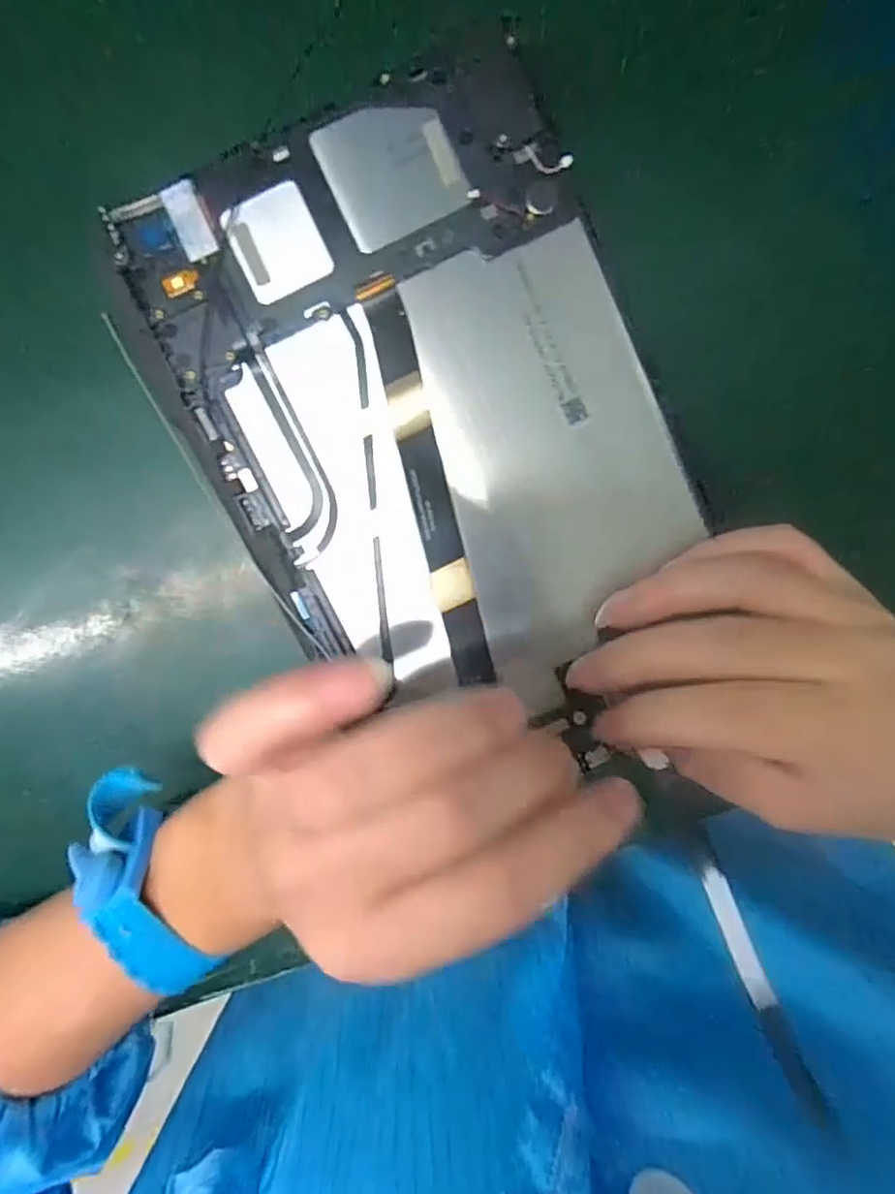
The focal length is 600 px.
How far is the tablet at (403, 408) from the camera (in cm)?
21.2
